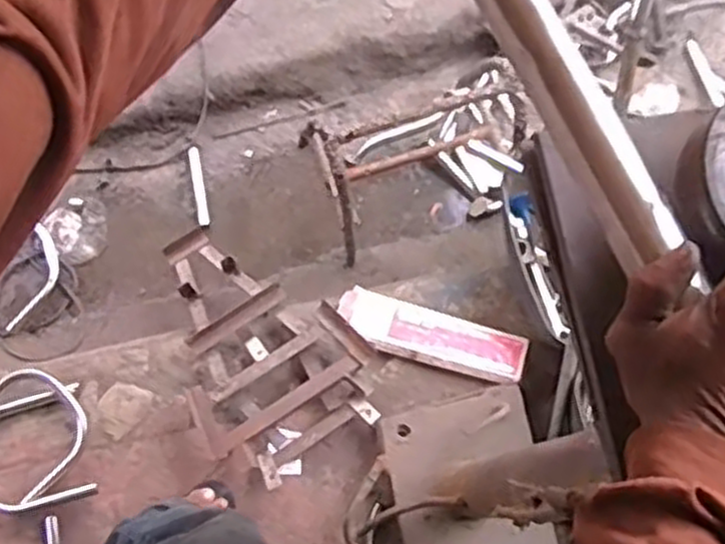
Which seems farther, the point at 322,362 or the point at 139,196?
the point at 139,196

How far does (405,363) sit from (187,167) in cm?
61.1

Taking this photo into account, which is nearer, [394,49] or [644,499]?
[644,499]

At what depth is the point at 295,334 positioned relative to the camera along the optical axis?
1383 millimetres

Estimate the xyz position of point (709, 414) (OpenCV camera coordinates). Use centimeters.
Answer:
(17.5, 7.3, 40.6)

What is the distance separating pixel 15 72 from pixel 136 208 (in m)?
1.39

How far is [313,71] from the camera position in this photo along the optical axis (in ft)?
5.47

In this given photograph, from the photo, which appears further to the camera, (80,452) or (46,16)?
(80,452)

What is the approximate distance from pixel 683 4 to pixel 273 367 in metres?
1.14

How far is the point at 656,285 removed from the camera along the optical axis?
16.54 inches

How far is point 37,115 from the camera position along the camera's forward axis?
264mm

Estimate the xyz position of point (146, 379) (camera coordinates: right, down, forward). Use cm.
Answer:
(-38.7, 19.2, 136.8)

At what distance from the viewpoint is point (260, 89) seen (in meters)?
1.65

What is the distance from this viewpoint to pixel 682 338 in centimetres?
41.5

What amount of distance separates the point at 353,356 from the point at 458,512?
31.0 cm

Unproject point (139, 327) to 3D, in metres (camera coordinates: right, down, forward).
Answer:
(-0.446, 0.110, 1.536)

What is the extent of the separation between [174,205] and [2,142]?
4.545ft

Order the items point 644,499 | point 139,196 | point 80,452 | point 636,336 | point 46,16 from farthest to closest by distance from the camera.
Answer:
point 139,196 → point 80,452 → point 636,336 → point 644,499 → point 46,16

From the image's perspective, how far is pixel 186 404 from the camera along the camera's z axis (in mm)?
1346

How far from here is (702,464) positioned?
39.6 cm

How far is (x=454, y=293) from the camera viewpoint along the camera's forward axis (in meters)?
1.46

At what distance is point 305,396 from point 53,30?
110.0cm

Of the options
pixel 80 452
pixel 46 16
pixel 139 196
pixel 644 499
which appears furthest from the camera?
pixel 139 196
